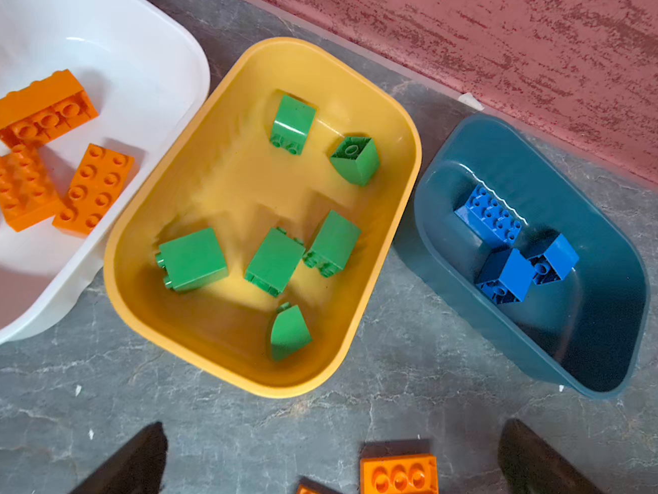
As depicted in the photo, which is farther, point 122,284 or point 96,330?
point 96,330

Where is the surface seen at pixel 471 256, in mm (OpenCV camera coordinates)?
(149, 9, 352)

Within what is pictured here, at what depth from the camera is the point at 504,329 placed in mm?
279

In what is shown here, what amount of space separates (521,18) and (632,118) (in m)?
0.205

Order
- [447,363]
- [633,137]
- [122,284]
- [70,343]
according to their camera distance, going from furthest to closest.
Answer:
[633,137]
[447,363]
[70,343]
[122,284]

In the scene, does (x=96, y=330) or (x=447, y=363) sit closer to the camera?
(x=96, y=330)

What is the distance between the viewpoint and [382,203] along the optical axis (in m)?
0.307

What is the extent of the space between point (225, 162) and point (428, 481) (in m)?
0.304

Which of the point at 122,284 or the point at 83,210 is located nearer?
the point at 122,284

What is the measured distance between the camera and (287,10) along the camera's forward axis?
395 mm

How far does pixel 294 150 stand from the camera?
1.037 ft

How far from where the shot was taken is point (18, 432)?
221mm

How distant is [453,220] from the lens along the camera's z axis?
0.357 m

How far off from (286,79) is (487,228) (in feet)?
0.782

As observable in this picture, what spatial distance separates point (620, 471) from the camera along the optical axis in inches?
13.40

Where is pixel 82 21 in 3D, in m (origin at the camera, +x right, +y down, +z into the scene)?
(-0.201, -0.172, 0.279)

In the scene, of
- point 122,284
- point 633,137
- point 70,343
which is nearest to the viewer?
point 122,284

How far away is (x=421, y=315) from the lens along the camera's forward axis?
0.322m

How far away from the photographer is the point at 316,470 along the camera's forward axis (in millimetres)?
264

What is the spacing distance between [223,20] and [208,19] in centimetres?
1.4

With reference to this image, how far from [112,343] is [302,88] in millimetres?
249

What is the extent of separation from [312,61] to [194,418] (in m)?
0.280

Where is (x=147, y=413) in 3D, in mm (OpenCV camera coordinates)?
(-129, 110, 243)
